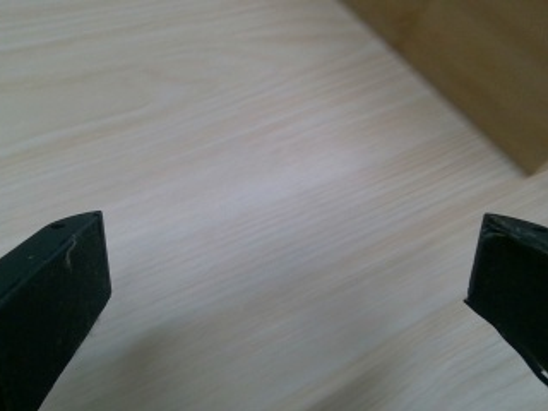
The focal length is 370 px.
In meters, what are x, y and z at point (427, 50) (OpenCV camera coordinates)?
(0.073, -0.075, 0.182)

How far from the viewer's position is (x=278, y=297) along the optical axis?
4.62 inches

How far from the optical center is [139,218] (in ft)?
0.414

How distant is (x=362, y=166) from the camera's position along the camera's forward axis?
151 mm

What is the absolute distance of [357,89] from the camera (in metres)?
0.178

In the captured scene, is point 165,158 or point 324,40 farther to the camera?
point 324,40

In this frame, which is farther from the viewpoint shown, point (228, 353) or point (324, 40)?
point (324, 40)

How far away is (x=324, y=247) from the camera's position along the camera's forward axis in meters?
0.129

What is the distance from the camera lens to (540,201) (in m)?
0.153

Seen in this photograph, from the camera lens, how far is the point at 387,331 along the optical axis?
4.55 inches

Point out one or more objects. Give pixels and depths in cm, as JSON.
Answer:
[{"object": "box", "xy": [509, 77], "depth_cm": 15.4}]

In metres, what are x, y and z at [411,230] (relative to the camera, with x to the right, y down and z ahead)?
(0.050, 0.009, 0.138)

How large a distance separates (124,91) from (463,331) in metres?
0.159

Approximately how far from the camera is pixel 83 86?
158 mm

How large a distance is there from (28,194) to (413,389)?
0.139 metres

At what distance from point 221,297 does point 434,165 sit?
4.05 inches

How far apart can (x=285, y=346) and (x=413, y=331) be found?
0.041m

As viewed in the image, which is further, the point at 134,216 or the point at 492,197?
the point at 492,197
